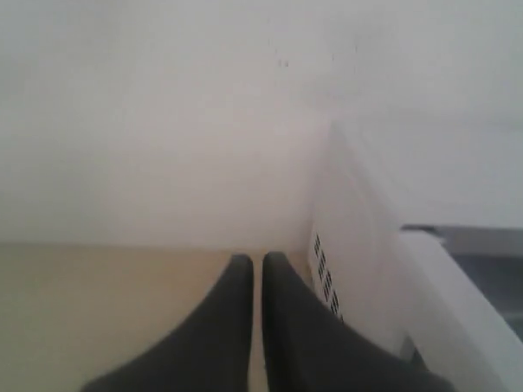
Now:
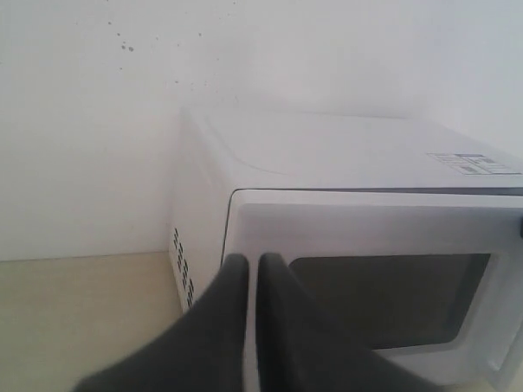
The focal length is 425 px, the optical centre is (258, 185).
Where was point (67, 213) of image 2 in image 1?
[218, 206]
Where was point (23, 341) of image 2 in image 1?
[176, 322]
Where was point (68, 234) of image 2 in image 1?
[217, 225]
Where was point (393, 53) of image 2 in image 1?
out of view
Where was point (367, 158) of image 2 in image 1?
out of view
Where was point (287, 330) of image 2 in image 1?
on the gripper
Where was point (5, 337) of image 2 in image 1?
[161, 315]
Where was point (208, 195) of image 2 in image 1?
[365, 219]
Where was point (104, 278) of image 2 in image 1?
hidden
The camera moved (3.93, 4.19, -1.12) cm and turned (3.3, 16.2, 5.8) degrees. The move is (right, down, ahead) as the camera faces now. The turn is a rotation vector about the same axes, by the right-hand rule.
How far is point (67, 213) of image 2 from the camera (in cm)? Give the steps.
In image 1: (218, 206)
Lens distortion: small
With the camera's turn undone = (218, 206) rotated by (-3.3, -16.2, -5.8) degrees = (93, 244)
Disparity in y = 244 − 213 = 31 px
Pixels from centre = 244 − 185 = 59 px
Depth = (focal length × move down − pixels from centre × move ahead) ÷ disparity = (425 × 4.19 − 59 × (-1.12)) ÷ 31 = (1780.75 − (-66.08)) ÷ 31 = 1846.83 ÷ 31 = 59.6 cm
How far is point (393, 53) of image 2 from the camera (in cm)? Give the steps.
In image 1: out of view, so can't triangulate
Depth ≈ 63.3 cm
